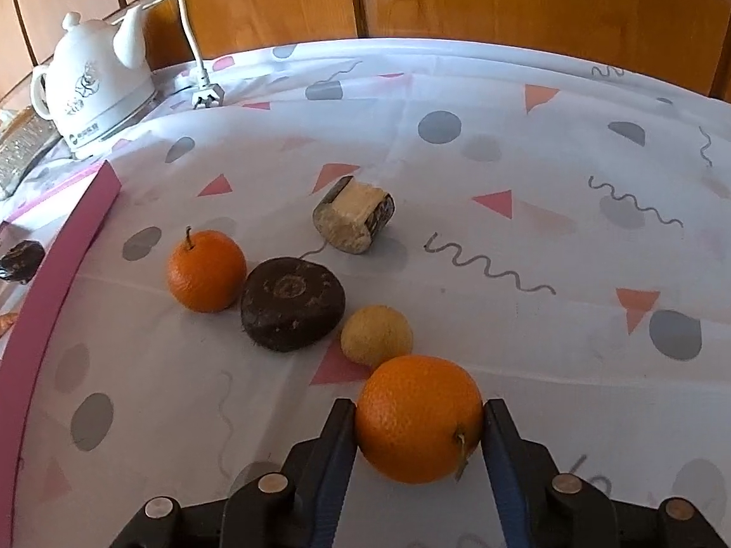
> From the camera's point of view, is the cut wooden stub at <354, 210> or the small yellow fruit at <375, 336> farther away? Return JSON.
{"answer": "cut wooden stub"}
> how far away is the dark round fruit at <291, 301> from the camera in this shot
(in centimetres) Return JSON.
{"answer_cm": 14.7}
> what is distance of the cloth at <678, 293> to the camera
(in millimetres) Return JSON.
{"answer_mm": 167}
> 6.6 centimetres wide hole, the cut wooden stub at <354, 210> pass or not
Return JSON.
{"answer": true}
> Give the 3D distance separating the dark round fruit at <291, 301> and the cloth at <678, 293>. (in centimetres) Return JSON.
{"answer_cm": 18.3}
